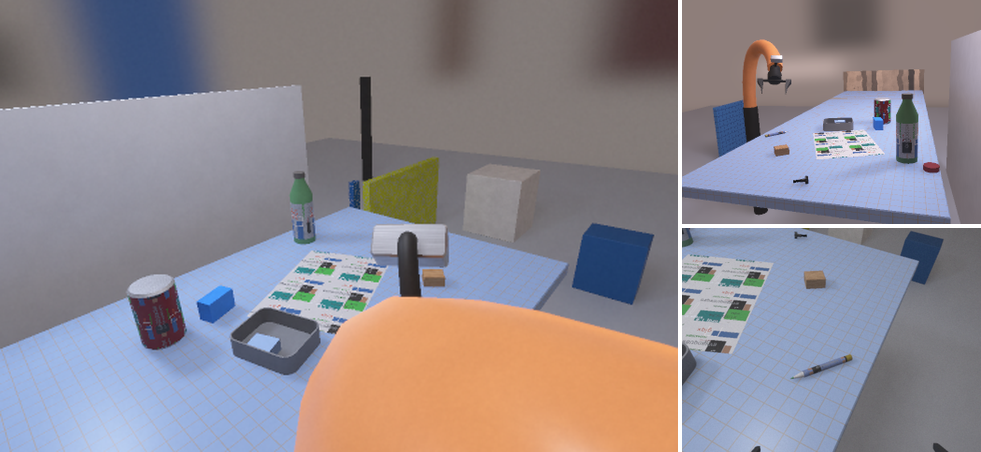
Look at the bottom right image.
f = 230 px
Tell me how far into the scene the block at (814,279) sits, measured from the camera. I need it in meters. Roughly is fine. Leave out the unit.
0.49

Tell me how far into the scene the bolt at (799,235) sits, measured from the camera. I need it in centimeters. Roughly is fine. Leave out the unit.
67

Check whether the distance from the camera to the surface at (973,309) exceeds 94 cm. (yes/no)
Yes

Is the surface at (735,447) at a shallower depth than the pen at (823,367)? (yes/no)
Yes

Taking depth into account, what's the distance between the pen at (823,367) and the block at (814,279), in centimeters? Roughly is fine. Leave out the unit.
22

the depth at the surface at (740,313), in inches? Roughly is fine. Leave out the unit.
17

